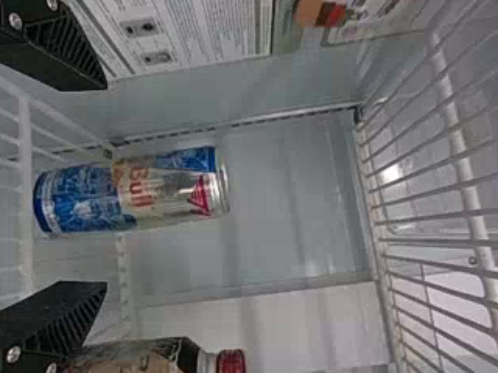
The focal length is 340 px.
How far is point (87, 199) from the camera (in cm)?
22.6
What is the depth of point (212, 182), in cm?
22.5
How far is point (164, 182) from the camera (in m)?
0.224
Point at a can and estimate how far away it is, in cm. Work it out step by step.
Pixel: (167, 185)
Edges: (35, 208), (225, 178)
Span in pixels = sqrt((225 - 35)^2 + (208 - 178)^2) = 192 px
True span ≈ 13.1 cm
Depth = focal length * true span / span in pixels = 340 * 13.1 / 192 = 23.2 cm
